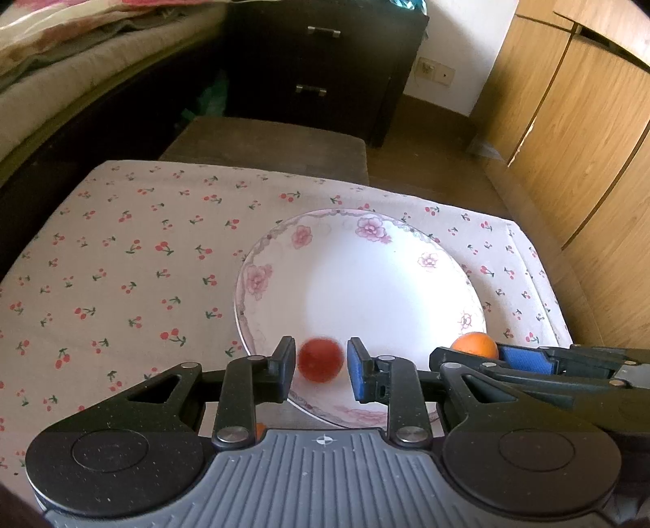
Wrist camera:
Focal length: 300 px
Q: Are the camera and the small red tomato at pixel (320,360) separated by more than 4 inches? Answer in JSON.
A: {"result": true}
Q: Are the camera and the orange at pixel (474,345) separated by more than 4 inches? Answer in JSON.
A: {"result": true}
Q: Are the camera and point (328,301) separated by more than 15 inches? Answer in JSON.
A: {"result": false}
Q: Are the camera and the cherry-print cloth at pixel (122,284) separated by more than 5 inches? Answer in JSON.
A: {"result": true}
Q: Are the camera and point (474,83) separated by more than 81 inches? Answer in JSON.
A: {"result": false}
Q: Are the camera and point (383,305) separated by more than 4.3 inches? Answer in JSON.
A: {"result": true}
